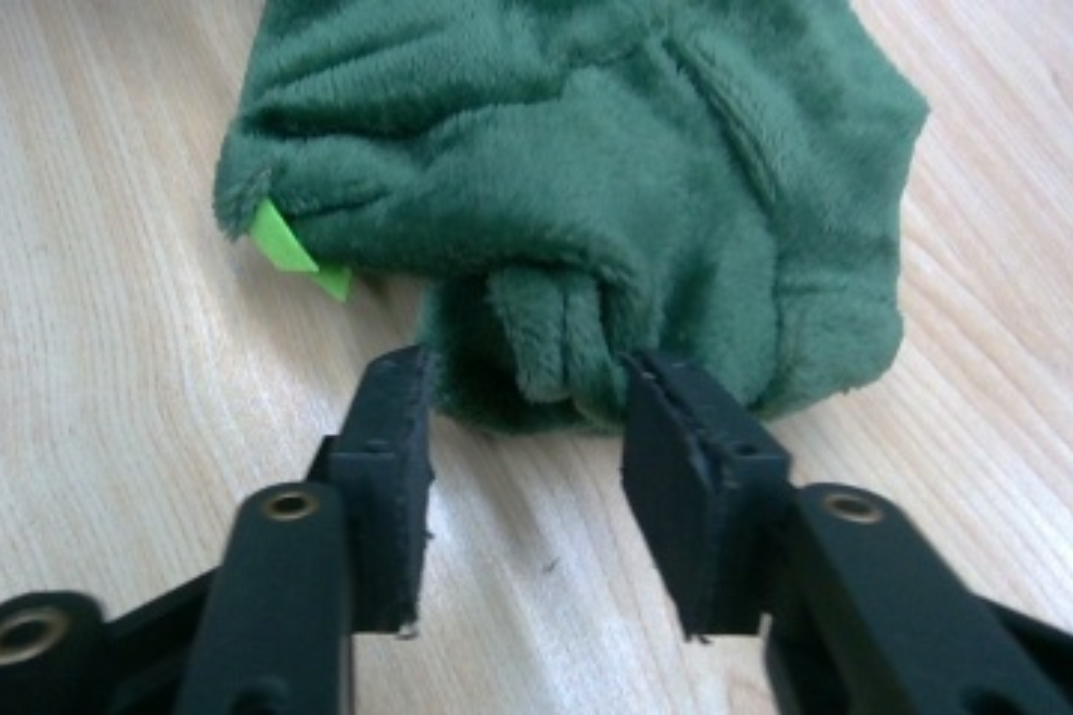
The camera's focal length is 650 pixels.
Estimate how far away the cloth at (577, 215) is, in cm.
14.0
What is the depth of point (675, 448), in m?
0.081
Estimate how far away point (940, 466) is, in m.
0.165
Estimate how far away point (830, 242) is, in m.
0.139
